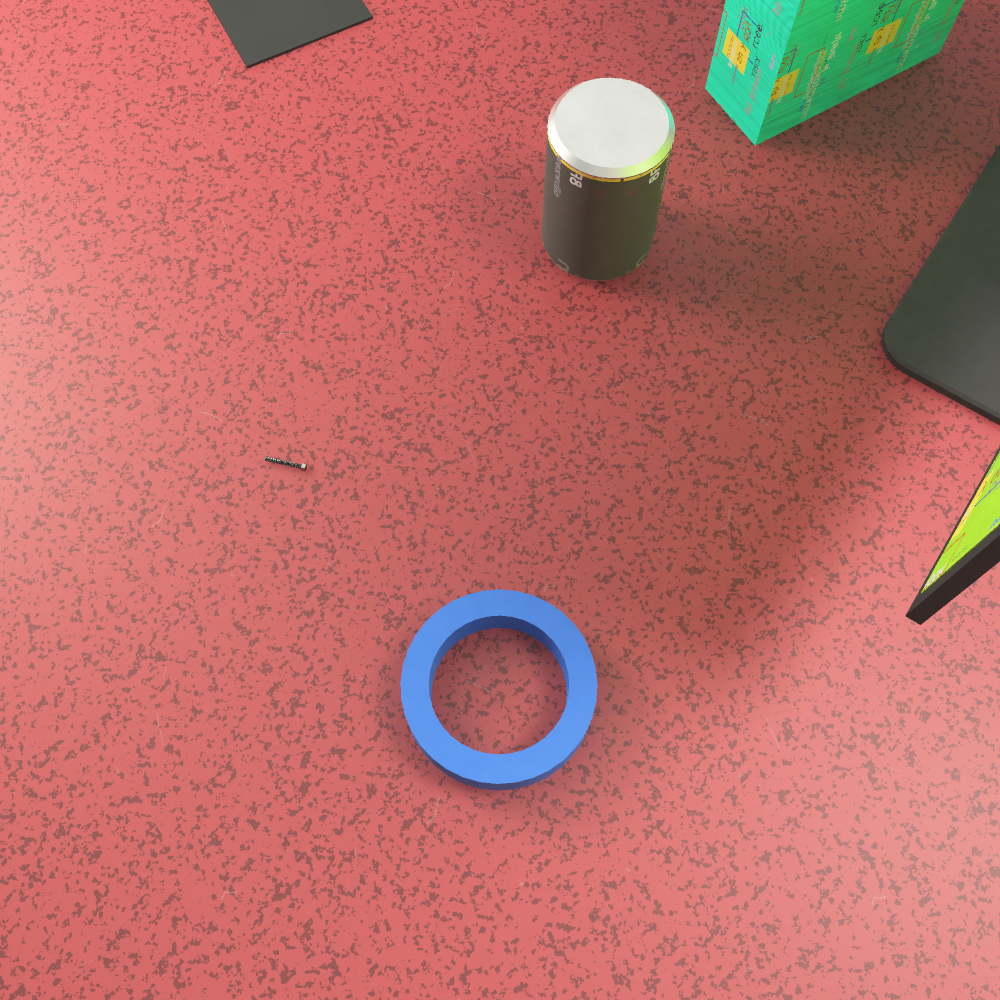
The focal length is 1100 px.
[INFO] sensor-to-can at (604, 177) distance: 62 centimeters
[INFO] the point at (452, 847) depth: 58 centimeters
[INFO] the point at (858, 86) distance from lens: 77 centimeters
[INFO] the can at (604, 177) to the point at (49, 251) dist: 38 centimeters
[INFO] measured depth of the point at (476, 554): 65 centimeters
